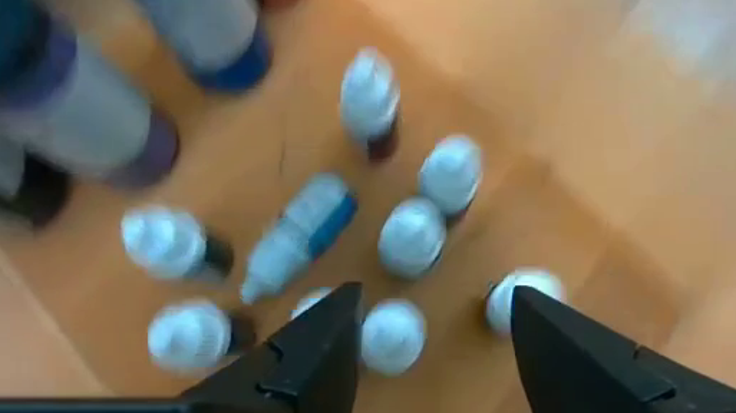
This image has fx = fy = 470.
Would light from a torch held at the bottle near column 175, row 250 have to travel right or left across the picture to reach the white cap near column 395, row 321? right
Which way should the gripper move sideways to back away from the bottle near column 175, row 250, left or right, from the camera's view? right
